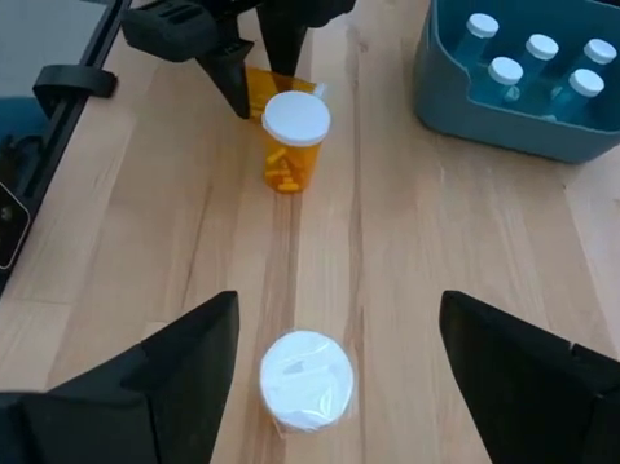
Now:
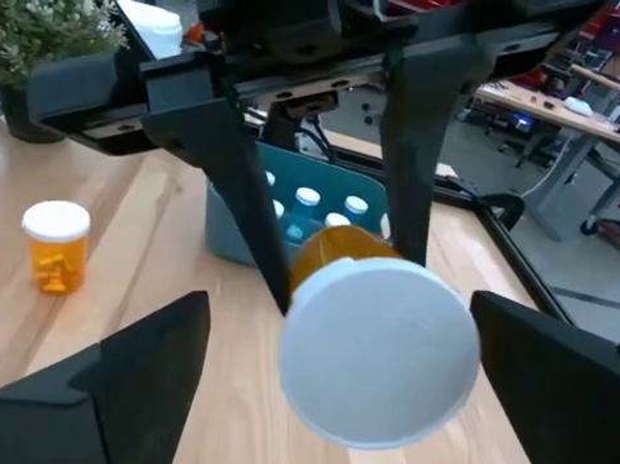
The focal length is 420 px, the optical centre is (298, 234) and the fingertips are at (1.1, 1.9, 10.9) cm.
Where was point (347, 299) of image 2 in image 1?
out of view
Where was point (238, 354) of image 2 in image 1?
[483, 247]
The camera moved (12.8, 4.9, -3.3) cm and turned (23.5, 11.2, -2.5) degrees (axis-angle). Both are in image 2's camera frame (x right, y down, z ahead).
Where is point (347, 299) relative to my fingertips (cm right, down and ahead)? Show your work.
Same point in image 1: out of view, so can't triangulate
Depth ~ 8.9 cm
Right of the camera = (x - centre x) * depth / focal length = (347 - 298) * 8.9 / 420 = 1.0 cm
Down from the camera = (y - centre y) * depth / focal length = (299 - 234) * 8.9 / 420 = 1.4 cm
Offset = (right, down, depth) - fingertips = (1.0, 1.4, 8.9) - (1.1, 1.9, 10.9) = (-0.1, -0.5, -2.0) cm
Between the fingers? maybe
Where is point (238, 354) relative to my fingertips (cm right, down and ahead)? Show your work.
Same point in image 1: (483, 247)
Lens distortion: small
With the camera's turn undone = (483, 247) rotated by (-23.5, -11.2, 2.5) degrees = (400, 432)
Parallax in x = 400 - 238 = 162 px
Pixels from centre = 400 - 298 = 102 px
Depth = (focal length * move right - pixels from centre * move ahead) / parallax = (420 * 12.8 - 102 * (-3.3)) / 162 = (5376 - (-336.6)) / 162 = 5712.6 / 162 = 35.3 cm
Right of the camera = (x - centre x) * depth / focal length = (238 - 298) * 35.3 / 420 = -5.0 cm
Down from the camera = (y - centre y) * depth / focal length = (354 - 234) * 35.3 / 420 = 10.1 cm
Offset = (right, down, depth) - fingertips = (-5.0, 10.1, 35.3) - (1.1, 1.9, 10.9) = (-6.1, 8.2, 24.4) cm
Between the fingers? no
